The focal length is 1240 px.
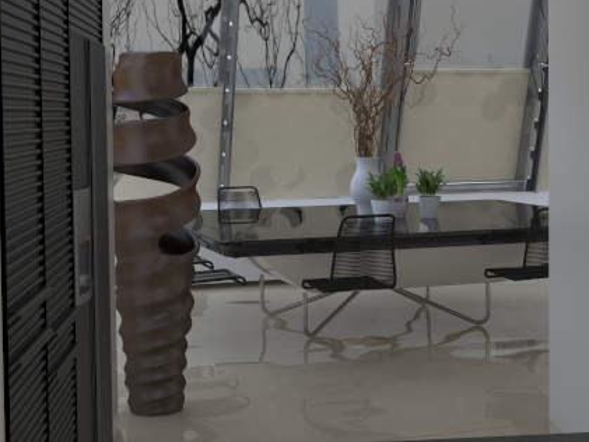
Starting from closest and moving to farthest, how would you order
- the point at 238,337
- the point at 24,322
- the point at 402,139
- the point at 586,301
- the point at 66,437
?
the point at 24,322 < the point at 66,437 < the point at 586,301 < the point at 238,337 < the point at 402,139

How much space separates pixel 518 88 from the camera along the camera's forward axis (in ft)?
38.6

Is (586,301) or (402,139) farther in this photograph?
(402,139)

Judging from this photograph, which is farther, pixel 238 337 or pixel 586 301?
pixel 238 337

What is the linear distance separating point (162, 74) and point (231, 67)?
15.0ft

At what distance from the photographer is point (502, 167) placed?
1204 centimetres

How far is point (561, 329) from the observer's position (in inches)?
228

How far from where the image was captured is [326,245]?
7660 millimetres

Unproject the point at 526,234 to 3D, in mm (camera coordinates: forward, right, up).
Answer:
(8052, 1522, -88)

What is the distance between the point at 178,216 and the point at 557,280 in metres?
1.89

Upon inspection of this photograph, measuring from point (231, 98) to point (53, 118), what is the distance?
6.87 m

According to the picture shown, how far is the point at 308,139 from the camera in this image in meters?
11.3

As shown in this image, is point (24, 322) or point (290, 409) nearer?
point (24, 322)

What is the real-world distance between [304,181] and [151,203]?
541 cm

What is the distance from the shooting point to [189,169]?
21.2 ft

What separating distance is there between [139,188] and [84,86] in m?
6.46

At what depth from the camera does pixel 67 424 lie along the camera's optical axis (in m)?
4.21

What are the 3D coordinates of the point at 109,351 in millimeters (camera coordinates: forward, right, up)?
(5346, -775, -550)

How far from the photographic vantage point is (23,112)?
11.3ft

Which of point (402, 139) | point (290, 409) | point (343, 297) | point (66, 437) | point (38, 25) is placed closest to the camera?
point (38, 25)

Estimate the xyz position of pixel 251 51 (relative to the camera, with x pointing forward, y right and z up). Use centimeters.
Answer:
(1096, -38, 150)

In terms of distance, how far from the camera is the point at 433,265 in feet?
27.1

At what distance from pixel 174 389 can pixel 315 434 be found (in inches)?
33.7
